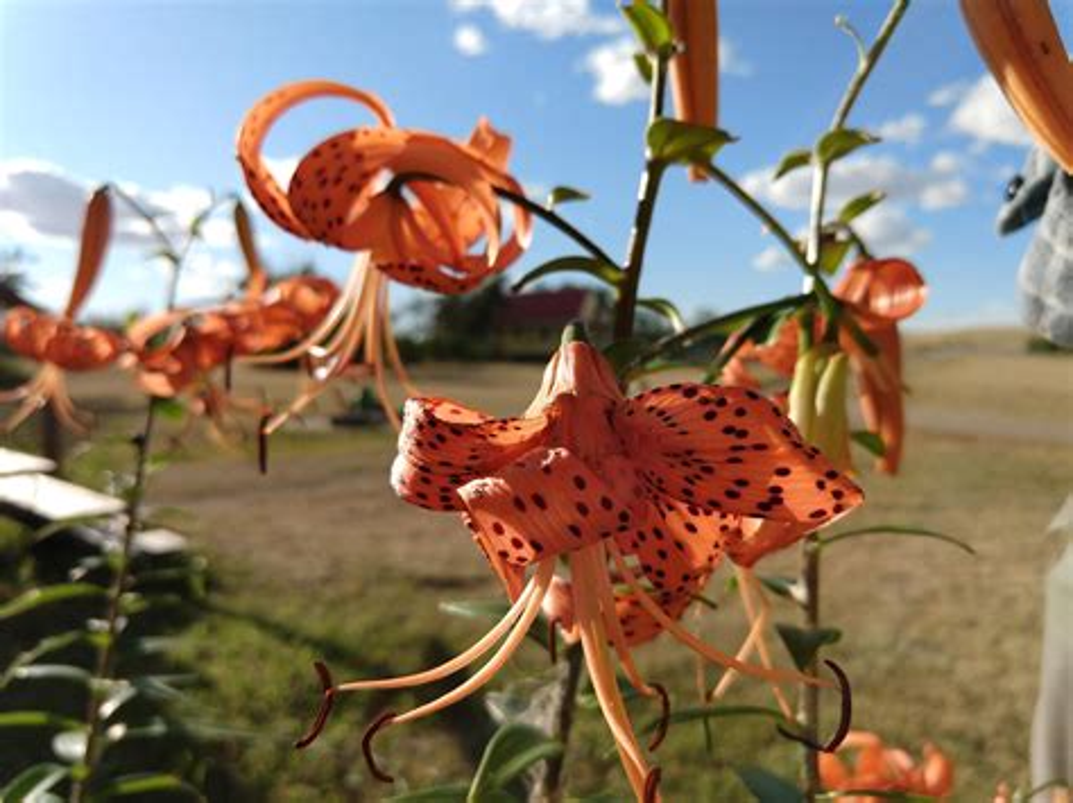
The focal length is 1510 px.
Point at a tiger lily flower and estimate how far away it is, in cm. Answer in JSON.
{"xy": [383, 222], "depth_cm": 47.2}
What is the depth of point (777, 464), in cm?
34.2
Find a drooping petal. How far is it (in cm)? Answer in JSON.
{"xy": [732, 455], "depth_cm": 34.2}
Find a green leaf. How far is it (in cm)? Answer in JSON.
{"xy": [895, 532], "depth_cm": 50.2}
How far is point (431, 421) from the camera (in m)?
0.344
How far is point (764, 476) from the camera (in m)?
0.345
